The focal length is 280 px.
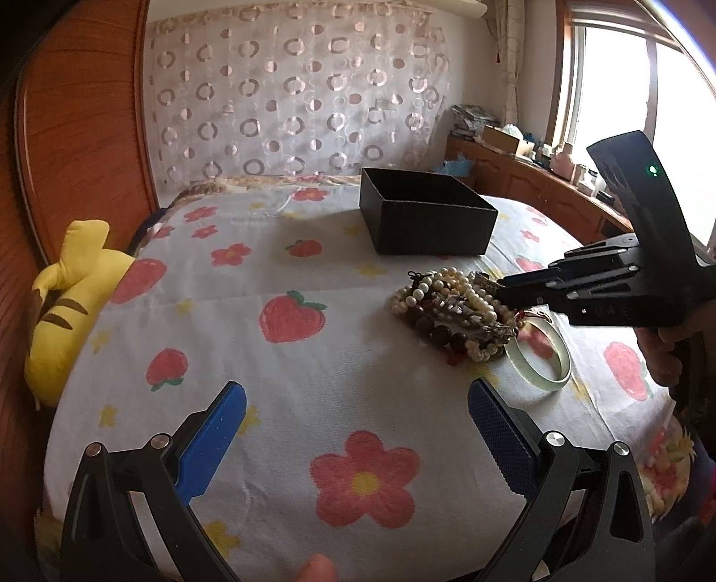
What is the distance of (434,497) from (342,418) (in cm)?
6.6

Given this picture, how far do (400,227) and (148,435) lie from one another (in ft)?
0.849

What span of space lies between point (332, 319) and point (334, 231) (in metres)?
0.141

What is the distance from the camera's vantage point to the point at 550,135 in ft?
4.387

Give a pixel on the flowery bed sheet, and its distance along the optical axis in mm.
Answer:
(287,385), 155 mm

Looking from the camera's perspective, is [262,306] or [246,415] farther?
[262,306]

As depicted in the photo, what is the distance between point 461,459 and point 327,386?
0.088m

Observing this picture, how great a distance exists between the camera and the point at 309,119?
5.422 ft

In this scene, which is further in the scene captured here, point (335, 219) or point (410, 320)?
point (335, 219)

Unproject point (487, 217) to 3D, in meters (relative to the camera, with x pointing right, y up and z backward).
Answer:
(0.133, 0.090, -0.252)

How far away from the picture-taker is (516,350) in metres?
0.160

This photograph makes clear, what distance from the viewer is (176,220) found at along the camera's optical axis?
1.075 ft

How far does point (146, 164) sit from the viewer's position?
2.693 feet

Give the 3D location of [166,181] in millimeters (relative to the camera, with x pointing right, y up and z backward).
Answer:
(-1491, 957, -1608)

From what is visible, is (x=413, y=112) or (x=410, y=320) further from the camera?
(x=413, y=112)

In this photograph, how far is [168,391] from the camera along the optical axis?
14.0cm

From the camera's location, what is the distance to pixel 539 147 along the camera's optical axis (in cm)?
139.0

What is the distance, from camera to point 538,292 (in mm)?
161
